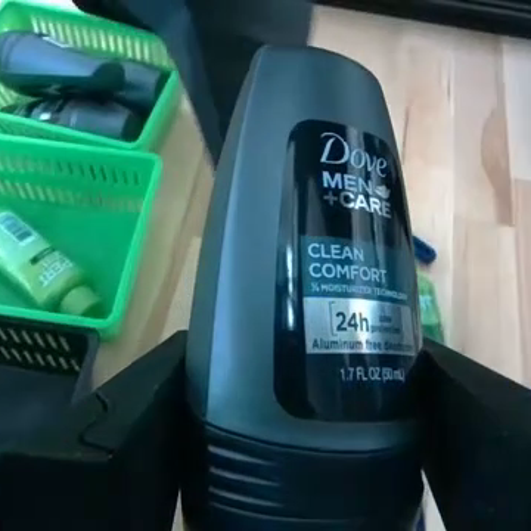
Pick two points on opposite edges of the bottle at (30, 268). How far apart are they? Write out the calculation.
Real size ≈ 3.0 cm
Edge pixels: (16, 283), (52, 246)
Size in pixels = √((52 − 16)² + (283 − 246)²) = 52 px
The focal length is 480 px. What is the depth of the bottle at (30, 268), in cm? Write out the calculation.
Distance = focal length × real size / size in pixels = 480 × 3.0 / 52 = 27.7 cm
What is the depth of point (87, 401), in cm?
7.1
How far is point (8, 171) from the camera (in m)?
0.311
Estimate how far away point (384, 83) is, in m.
0.409
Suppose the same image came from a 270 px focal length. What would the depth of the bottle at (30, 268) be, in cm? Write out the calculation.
Distance = focal length × real size / size in pixels = 270 × 3.0 / 52 = 15.6 cm
